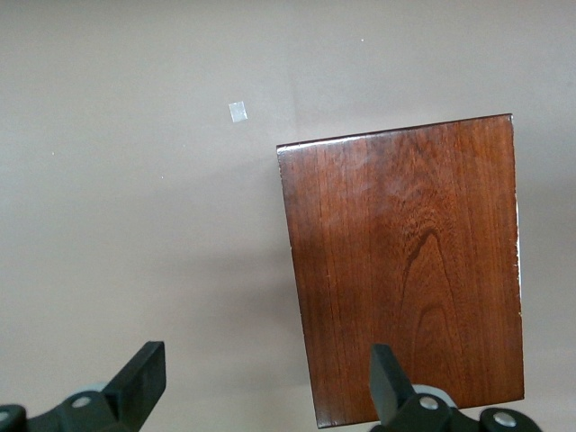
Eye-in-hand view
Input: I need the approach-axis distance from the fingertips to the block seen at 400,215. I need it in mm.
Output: 225 mm along the approach axis.
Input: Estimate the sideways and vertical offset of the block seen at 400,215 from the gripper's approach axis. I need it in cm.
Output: Move the gripper 13 cm to the right and 5 cm up.
